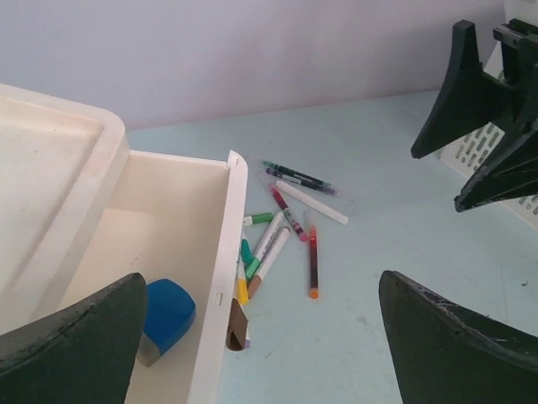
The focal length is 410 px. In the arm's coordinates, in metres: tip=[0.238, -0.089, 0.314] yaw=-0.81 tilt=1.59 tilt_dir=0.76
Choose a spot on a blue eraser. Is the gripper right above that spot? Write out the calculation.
Blue eraser: pixel (170, 304)
Spot straight below the gripper: below the picture
Error right in the picture: about -0.055 m
Error up in the picture: about 0.062 m
Picture right, in the arm's axes = (cos(yaw), sin(yaw)) = (cos(-0.81), sin(-0.81)) = (0.689, -0.724)
Picture up, in the arm's axes = (-sin(yaw), cos(yaw)) = (0.724, 0.689)
Move = error right * picture right + error up * picture up = -0.055 * (0.689, -0.724) + 0.062 * (0.724, 0.689) = (0.007, 0.083) m
Goal = tip + move = (0.238, -0.089) + (0.007, 0.083) = (0.245, -0.006) m
Distance to move = sqrt(0.007^2 + 0.083^2) = 0.083 m
Lined up (within 0.02 m)? 0.083 >= 0.02, so no
